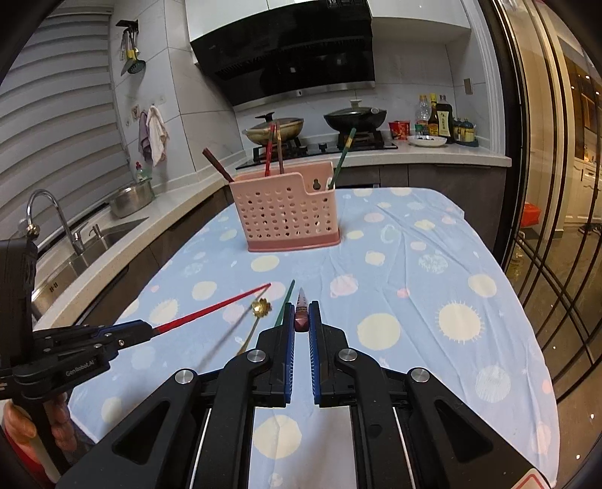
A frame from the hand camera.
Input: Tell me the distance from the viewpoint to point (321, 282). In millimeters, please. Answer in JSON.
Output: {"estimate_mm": 352}
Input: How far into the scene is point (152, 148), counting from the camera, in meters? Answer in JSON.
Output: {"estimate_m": 0.873}
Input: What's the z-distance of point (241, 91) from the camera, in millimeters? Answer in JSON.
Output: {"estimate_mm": 1143}
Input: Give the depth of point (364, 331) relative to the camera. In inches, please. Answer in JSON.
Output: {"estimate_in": 10.3}
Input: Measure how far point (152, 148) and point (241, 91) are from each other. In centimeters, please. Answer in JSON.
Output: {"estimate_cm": 65.3}
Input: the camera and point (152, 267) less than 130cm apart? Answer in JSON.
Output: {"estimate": true}
